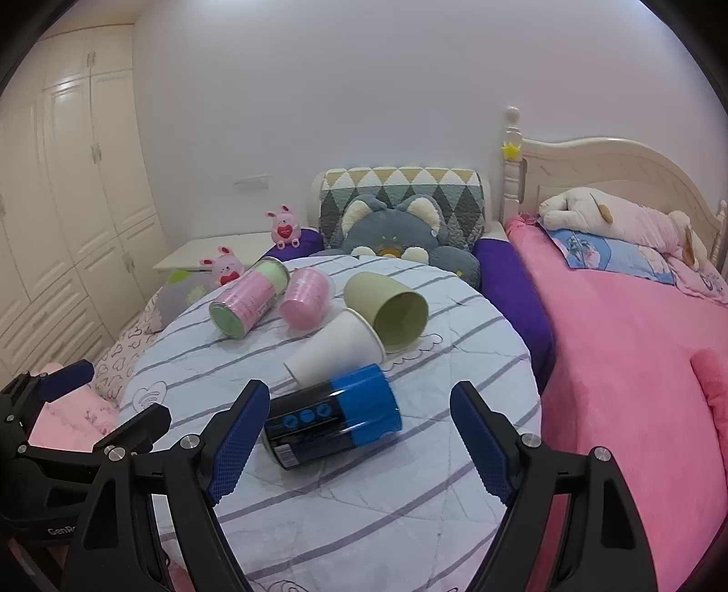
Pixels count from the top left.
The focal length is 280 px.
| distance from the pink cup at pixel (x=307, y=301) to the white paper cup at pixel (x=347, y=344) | 11.3 cm |
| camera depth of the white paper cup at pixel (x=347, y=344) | 26.3 cm |
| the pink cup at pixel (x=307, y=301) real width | 6.2 cm |
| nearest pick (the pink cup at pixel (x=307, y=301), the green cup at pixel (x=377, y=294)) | the green cup |
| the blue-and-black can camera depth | 20.1 cm |
